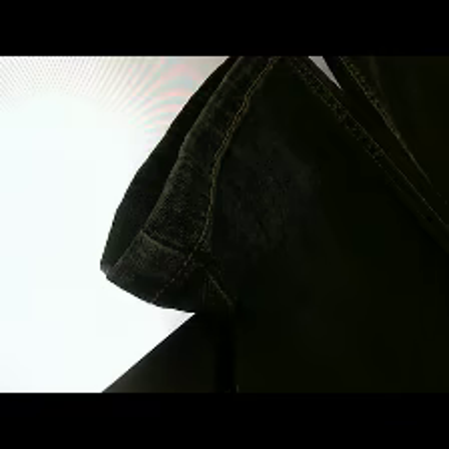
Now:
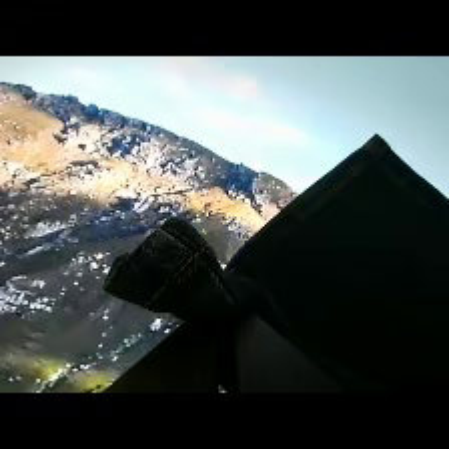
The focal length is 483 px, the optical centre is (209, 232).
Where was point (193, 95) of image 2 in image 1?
out of view
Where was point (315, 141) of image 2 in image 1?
out of view
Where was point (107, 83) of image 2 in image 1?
out of view
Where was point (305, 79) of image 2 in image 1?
out of view
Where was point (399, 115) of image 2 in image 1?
out of view
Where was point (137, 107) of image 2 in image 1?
out of view
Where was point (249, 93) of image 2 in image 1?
out of view
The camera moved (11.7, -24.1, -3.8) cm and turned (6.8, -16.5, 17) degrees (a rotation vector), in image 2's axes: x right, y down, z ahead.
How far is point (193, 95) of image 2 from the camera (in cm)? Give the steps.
Same point in image 1: out of view, so can't triangulate
Depth by eye ≈ 46.6 cm
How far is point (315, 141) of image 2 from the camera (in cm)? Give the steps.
Same point in image 1: out of view, so can't triangulate
Depth by eye ≈ 44.8 cm
